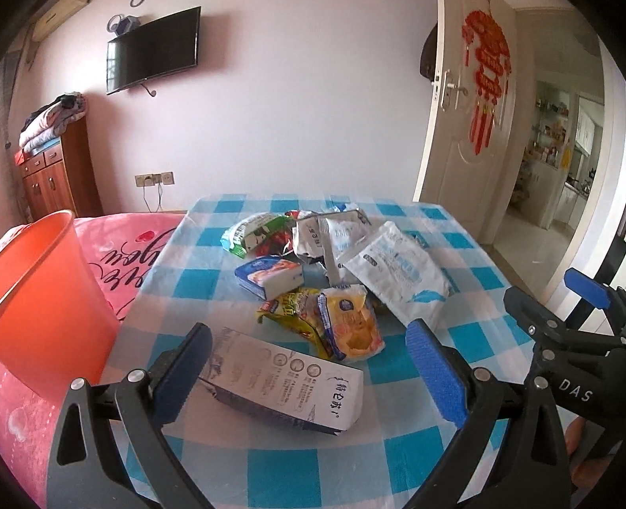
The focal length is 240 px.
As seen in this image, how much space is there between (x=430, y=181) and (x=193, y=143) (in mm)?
1422

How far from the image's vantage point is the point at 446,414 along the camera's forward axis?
2.51 inches

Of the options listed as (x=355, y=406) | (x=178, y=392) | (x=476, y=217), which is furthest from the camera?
(x=476, y=217)

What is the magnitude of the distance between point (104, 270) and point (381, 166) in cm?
154.2

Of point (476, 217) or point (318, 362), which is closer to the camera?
point (318, 362)

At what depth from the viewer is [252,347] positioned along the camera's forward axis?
19.6cm

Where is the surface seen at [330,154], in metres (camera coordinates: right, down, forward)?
(0.107, -0.619, 1.418)

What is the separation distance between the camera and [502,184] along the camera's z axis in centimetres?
134.5

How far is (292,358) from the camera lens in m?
0.19

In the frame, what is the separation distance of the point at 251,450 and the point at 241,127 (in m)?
1.51

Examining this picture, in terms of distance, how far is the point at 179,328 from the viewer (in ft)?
0.80

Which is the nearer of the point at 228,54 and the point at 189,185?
the point at 228,54

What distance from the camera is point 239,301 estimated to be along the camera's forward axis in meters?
0.29

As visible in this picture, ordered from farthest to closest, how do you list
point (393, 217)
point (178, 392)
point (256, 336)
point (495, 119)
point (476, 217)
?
1. point (476, 217)
2. point (495, 119)
3. point (393, 217)
4. point (256, 336)
5. point (178, 392)

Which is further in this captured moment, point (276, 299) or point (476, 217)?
point (476, 217)

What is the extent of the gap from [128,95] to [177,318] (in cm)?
175.7

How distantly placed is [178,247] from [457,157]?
4.373 feet

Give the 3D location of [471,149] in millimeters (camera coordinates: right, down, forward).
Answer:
(891, -591, 1058)

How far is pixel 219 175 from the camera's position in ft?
4.78

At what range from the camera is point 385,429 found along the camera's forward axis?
0.17 meters

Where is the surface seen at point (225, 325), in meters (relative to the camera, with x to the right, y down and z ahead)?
(-0.100, 0.081, 0.257)

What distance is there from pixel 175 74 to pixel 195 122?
378 millimetres

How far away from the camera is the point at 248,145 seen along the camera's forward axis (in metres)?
1.35
